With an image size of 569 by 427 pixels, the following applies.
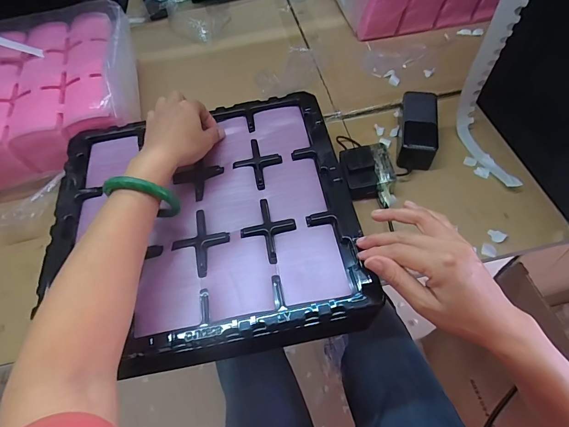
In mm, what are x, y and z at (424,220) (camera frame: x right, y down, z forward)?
(139, 7, 331)

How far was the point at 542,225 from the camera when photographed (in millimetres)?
469

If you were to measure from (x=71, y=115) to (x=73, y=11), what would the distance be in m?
0.29

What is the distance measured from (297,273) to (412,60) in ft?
1.74

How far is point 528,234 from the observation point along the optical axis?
1.531 ft

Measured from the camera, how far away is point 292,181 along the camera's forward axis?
442mm

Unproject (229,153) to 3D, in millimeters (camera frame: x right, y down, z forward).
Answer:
(-77, -85, 470)

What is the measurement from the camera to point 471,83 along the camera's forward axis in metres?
0.52

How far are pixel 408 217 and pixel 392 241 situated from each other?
3.2 cm

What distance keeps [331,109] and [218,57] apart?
0.29 meters

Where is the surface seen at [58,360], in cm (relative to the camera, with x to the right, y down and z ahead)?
(-16.3, 10.6, 24.2)

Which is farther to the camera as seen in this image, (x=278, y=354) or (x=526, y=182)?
(x=278, y=354)

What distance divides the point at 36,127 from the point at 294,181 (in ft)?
1.28

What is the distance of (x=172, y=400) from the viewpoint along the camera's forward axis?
1.00 meters

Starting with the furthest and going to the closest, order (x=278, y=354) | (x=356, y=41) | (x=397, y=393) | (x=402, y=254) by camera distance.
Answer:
(x=356, y=41)
(x=278, y=354)
(x=397, y=393)
(x=402, y=254)

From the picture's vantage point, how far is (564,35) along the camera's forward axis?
1.458 ft

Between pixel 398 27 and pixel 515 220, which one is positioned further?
pixel 398 27

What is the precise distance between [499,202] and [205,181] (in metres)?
0.43

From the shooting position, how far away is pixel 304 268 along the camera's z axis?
37.9 cm

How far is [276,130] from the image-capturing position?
1.609 ft

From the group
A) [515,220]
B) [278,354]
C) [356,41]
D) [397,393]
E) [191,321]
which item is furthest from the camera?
[356,41]

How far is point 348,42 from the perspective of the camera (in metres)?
0.70

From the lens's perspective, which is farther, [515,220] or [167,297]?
[515,220]
